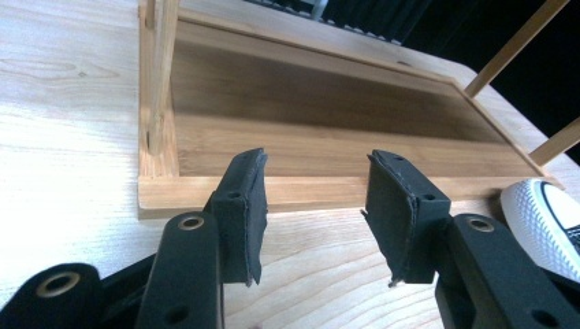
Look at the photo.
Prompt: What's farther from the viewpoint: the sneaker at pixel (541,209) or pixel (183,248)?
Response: sneaker at pixel (541,209)

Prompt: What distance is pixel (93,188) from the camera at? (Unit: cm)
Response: 15.0

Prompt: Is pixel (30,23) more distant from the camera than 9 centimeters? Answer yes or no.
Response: Yes.

